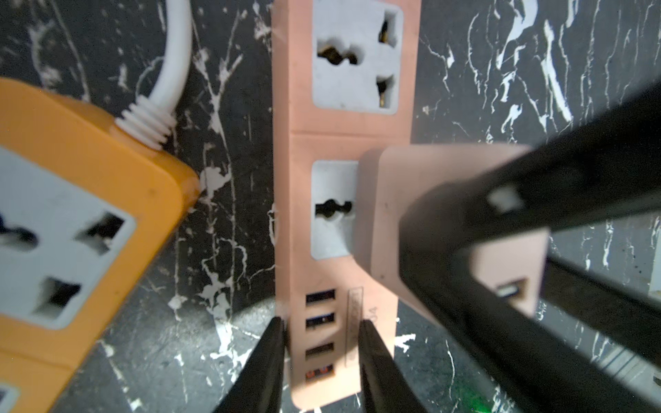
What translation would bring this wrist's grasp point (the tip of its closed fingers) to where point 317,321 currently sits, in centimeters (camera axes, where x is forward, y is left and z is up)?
(-1.7, 0.2, 1.3)

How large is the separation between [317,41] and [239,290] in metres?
0.086

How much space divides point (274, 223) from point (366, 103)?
0.176ft

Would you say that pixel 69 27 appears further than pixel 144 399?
No

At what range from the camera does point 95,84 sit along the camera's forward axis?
0.068m

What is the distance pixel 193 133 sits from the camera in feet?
0.255

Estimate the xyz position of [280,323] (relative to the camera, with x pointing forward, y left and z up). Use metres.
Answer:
(0.081, 0.015, -0.040)

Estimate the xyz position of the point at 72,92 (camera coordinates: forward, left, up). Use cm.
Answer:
(6.6, 7.2, 3.0)

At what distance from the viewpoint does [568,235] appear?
0.173 metres

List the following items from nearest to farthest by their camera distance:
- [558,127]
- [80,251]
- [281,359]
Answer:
[80,251] → [281,359] → [558,127]

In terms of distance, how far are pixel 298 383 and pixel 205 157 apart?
8.0 centimetres

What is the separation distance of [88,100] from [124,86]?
1.0cm

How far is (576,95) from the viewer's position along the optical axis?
14.8cm

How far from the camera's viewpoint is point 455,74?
0.367ft

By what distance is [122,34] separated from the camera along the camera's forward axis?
0.068 metres

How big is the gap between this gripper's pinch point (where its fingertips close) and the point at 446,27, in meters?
0.138

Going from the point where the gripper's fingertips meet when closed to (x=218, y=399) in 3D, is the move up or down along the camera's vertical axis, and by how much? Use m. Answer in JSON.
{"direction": "down", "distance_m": 0.028}

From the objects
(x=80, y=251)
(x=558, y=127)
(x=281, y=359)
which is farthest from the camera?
(x=558, y=127)

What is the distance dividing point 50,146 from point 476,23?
0.530ft

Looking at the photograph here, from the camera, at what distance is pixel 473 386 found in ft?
0.542

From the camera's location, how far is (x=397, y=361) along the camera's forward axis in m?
0.133

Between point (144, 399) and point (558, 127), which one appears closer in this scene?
point (144, 399)

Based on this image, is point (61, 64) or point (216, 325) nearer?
point (61, 64)

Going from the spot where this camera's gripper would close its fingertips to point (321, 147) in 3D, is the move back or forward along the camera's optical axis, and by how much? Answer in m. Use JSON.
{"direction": "back", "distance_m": 0.029}

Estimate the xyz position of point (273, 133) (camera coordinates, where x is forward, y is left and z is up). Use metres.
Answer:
(0.078, 0.017, 0.022)

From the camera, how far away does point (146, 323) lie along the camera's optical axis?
0.273 feet
